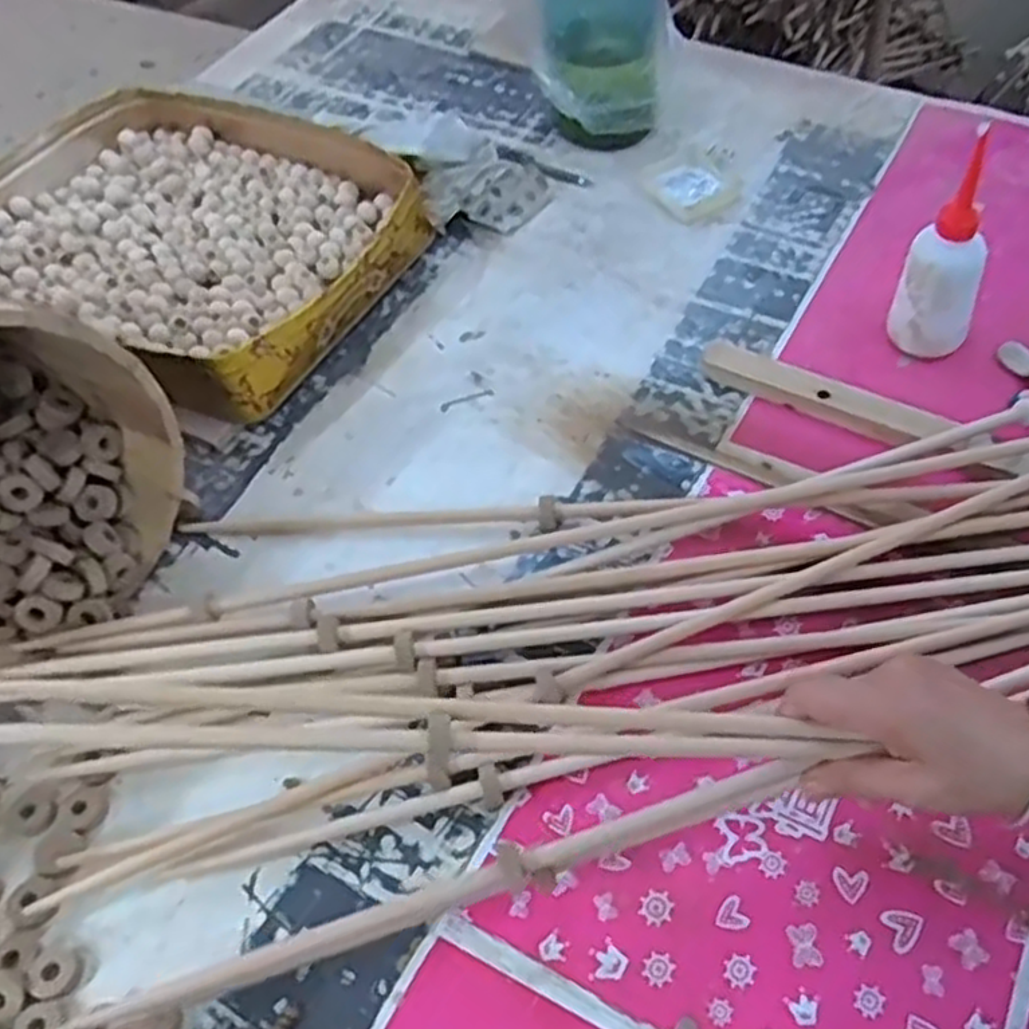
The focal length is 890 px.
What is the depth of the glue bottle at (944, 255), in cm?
68.2
